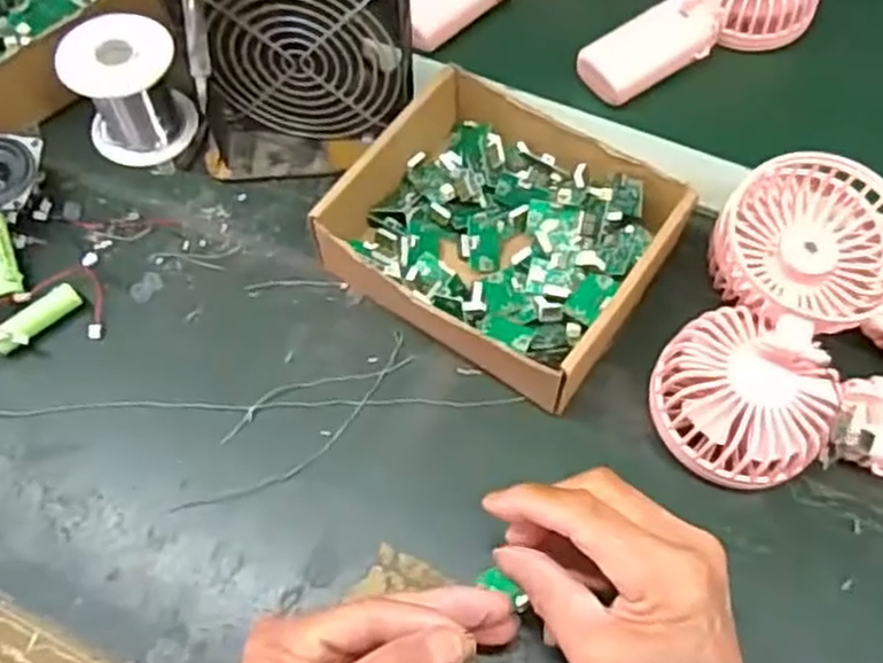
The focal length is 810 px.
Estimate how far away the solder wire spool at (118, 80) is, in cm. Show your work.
Edges: (94, 16), (171, 161)
Actual size ≈ 10.0 cm
Apparent size = √((171 − 94)² + (161 − 16)²) = 164 px
Depth = focal length × actual size / apparent size = 810 × 10.0 / 164 = 49.4 cm
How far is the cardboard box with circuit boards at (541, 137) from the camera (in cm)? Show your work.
Edges: (370, 146), (635, 308)
Actual size ≈ 17.5 cm
Apparent size = √((635 − 370)² + (308 − 146)²) = 311 px
Depth = focal length × actual size / apparent size = 810 × 17.5 / 311 = 45.6 cm
